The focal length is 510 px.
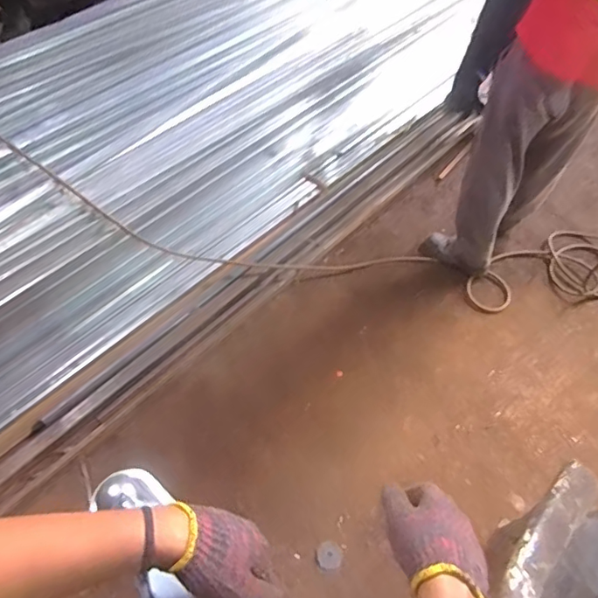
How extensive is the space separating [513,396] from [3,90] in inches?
78.88

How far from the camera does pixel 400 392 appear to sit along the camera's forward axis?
5.852ft

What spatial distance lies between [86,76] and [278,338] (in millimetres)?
1161

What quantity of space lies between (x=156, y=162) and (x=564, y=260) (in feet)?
5.486

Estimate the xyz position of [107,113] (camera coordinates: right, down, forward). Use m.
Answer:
(-0.667, -0.649, 1.797)

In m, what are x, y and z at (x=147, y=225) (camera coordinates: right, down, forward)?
(-0.538, -0.262, 1.824)

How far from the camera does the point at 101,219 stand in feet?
5.377

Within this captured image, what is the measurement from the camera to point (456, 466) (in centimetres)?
166.0

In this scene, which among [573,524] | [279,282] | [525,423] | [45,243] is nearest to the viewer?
[573,524]

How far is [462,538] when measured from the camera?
19.64 inches

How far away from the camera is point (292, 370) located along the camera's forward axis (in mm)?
1821

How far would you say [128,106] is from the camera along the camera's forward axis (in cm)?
184.6

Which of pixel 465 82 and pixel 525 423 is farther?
pixel 465 82

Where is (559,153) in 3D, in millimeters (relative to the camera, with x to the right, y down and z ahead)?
(890, -497, 1755)

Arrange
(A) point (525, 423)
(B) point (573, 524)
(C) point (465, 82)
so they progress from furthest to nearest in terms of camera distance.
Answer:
(C) point (465, 82), (A) point (525, 423), (B) point (573, 524)

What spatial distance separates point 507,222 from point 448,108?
879mm

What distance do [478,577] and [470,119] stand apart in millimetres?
2580

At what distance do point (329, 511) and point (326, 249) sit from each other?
1027mm

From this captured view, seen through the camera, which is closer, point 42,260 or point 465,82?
point 42,260

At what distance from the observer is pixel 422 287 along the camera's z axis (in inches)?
81.55

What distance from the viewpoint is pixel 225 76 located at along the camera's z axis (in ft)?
6.557

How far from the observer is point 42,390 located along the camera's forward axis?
1683 mm

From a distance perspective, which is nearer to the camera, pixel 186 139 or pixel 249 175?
pixel 186 139
